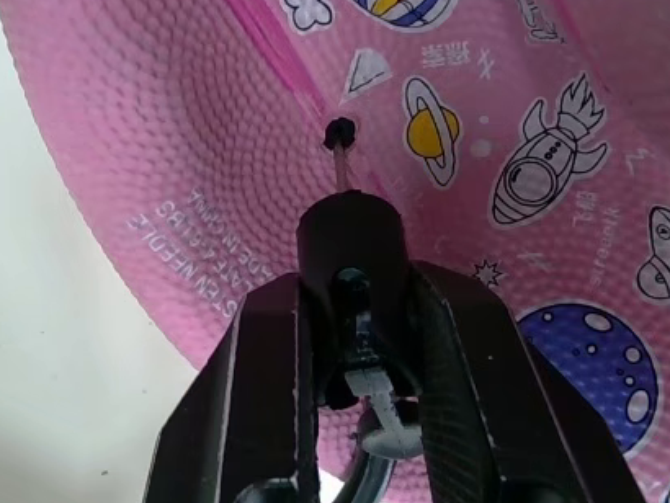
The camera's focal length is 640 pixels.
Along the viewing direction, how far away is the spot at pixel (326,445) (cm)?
10.3
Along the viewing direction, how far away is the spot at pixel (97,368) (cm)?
13.6
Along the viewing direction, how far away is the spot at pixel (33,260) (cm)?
12.4
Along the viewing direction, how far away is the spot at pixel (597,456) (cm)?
6.4
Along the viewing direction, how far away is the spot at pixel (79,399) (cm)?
13.6
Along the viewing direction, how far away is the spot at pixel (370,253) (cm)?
9.0
